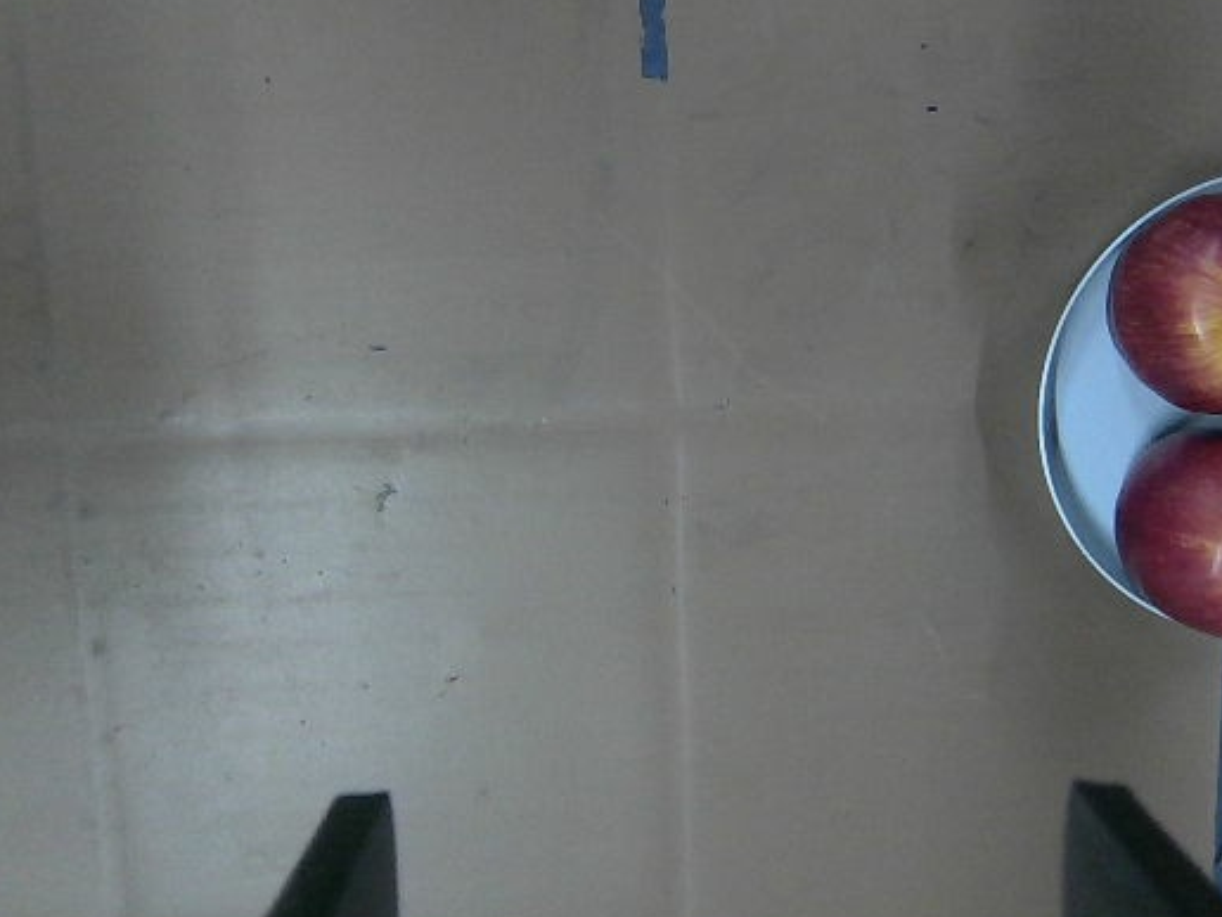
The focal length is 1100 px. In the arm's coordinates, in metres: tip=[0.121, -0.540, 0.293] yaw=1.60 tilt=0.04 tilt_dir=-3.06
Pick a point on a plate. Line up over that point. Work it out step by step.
Plate: pixel (1097, 415)
Spot straight below the gripper: (679, 515)
Offset right in the image ≈ 0.166 m
Offset up in the image ≈ 0.037 m
Image right, in the arm's axes = (cos(yaw), sin(yaw)) = (cos(1.60), sin(1.60)) = (-0.029, 1.000)
Image up, in the arm's axes = (-sin(yaw), cos(yaw)) = (-1.000, -0.029)
Move = offset right × image right + offset up × image up = 0.166 × (-0.029, 1.000) + 0.037 × (-1.000, -0.029) = (-0.042, 0.165) m
New position = tip + move = (0.121, -0.540) + (-0.042, 0.165) = (0.079, -0.375) m
Distance to move = √((-0.042)² + 0.165²) = 0.170 m
Lined up already (within 0.02 m)? 0.170 ≥ 0.02, so no
